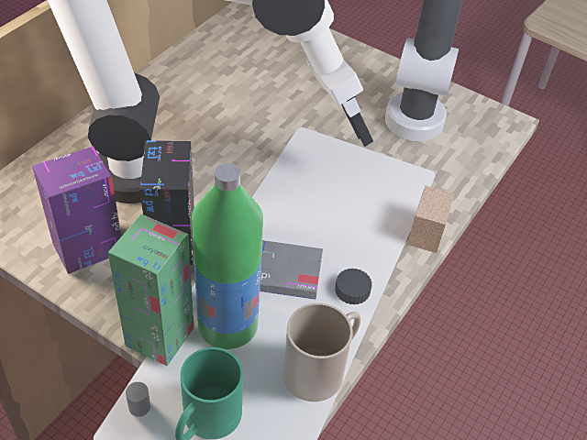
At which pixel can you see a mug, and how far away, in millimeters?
(210,383), 1049 millimeters

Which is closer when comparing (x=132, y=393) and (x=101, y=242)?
(x=132, y=393)

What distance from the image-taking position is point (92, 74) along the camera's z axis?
110.7cm

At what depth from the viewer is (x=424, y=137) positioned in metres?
1.408

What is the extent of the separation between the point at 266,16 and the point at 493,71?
204.2 centimetres

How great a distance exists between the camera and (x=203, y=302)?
40.94 inches

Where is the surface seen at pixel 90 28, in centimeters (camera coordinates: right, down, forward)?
(-27.5, -25.9, 105.3)

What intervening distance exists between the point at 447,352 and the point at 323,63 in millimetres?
1170

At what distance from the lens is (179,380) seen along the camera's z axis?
1.064 m

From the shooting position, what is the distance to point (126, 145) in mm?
1187

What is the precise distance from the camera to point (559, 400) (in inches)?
78.25

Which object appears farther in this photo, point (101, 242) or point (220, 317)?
point (101, 242)

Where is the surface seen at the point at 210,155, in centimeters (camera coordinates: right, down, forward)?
(-14.6, -11.3, 136.1)

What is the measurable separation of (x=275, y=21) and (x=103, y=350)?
1154mm

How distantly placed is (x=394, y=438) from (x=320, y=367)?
0.989 m

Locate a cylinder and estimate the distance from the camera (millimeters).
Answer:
(138, 399), 997 millimeters

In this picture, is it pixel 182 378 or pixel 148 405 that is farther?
pixel 148 405

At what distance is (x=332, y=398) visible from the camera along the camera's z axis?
1.061 m

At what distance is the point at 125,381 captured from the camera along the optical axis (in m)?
1.946
